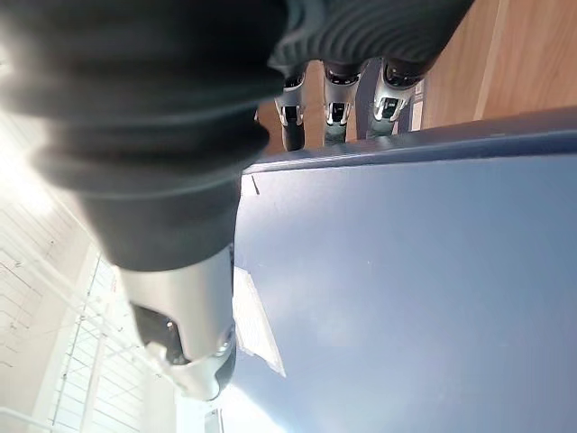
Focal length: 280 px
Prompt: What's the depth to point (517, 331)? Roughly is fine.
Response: 67 mm

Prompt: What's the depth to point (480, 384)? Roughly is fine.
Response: 80 mm

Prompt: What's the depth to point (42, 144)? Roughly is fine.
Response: 49 mm

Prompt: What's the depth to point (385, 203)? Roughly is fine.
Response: 85 mm

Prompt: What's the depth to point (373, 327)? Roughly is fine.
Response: 106 mm

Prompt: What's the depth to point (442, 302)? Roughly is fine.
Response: 80 mm

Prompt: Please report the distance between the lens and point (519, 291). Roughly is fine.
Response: 64 mm

